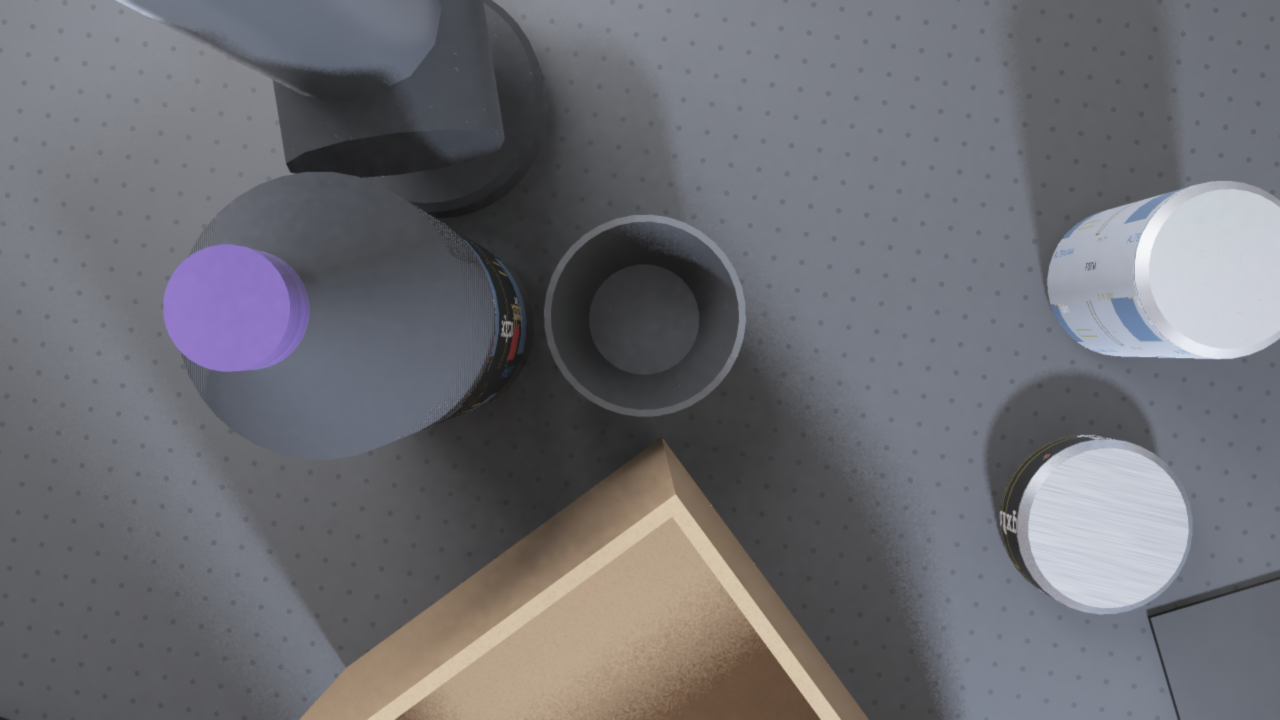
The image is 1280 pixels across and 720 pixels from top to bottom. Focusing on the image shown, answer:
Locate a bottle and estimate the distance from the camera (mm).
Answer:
(342, 317), 301 mm

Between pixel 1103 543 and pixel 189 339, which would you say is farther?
pixel 1103 543

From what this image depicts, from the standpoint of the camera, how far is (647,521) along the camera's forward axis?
1.185ft

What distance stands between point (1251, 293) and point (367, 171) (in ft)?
1.206

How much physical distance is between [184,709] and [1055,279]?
1.609 ft

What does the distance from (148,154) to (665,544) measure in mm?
329

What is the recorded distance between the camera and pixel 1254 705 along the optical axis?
0.579 meters

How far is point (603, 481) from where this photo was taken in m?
0.572

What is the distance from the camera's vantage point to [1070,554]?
54.7cm

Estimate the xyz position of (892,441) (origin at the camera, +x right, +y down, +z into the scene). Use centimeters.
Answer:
(12.9, 4.2, 58.1)

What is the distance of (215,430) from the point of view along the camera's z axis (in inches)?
22.87

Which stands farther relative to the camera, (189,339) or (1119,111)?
(1119,111)

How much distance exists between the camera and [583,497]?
565 mm

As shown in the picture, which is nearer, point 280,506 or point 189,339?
point 189,339

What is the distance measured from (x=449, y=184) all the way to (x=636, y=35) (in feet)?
0.410

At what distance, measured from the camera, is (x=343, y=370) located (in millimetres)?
309

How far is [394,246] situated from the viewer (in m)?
0.328

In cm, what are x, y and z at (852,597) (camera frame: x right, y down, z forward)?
(10.9, 12.1, 58.2)
